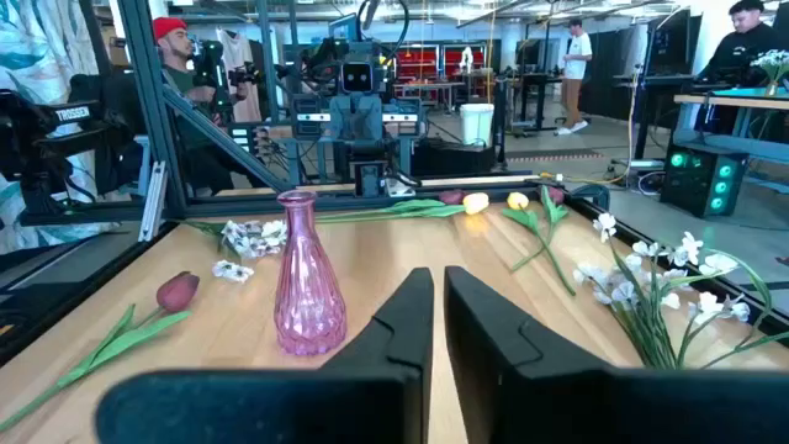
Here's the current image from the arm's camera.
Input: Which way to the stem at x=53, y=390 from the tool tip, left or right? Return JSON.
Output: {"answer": "left"}
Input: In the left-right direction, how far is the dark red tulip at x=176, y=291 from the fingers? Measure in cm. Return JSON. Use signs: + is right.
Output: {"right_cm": -25}
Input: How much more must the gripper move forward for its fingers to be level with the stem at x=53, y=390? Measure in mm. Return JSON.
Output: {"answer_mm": 164}
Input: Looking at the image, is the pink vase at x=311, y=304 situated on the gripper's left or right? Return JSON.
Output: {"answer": "left"}
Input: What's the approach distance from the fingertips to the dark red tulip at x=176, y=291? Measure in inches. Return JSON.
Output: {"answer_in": 12}
